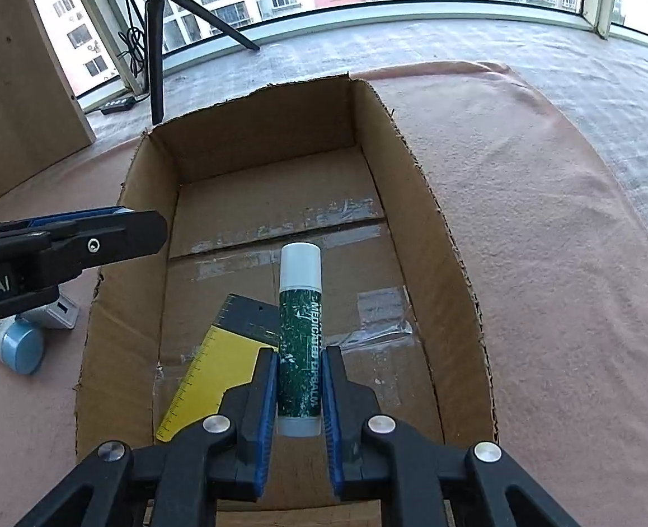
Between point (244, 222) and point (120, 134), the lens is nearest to point (244, 222).
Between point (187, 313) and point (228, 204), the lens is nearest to point (187, 313).
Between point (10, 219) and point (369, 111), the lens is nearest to point (369, 111).
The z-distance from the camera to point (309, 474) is 146 millimeters.
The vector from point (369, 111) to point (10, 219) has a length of 478 millimeters.
